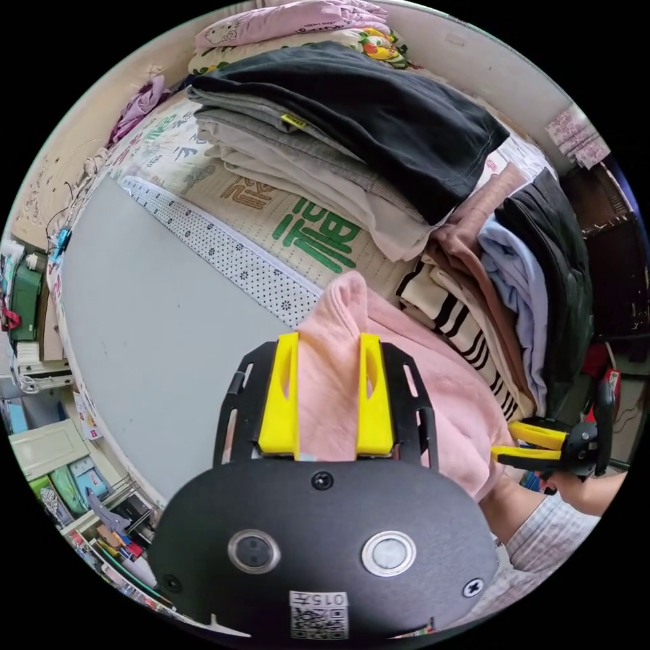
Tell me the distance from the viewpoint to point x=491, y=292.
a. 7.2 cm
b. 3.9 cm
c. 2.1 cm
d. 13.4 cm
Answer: d
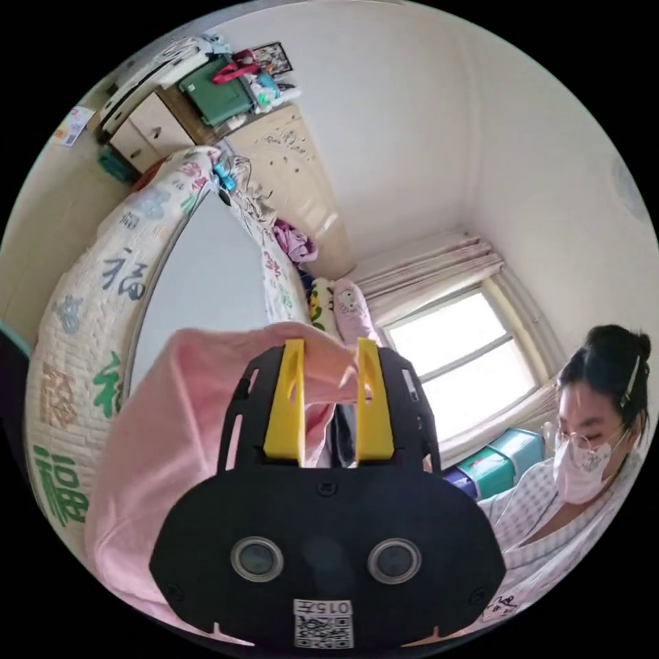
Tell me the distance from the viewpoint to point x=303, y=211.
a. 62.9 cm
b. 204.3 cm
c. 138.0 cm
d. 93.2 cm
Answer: c
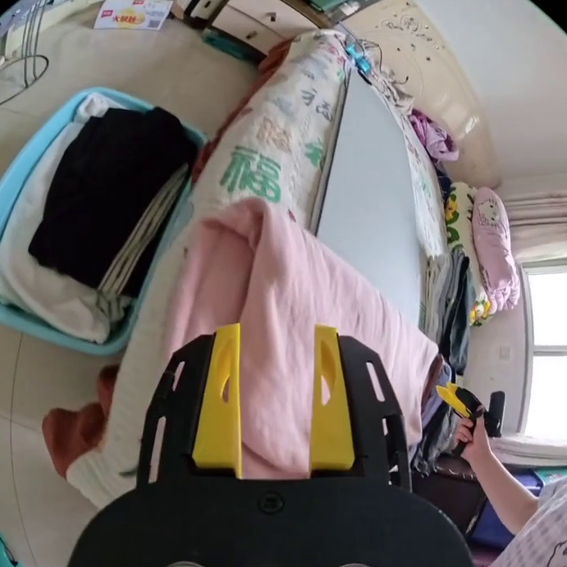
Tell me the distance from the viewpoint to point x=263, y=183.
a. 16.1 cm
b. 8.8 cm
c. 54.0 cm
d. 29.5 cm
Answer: d
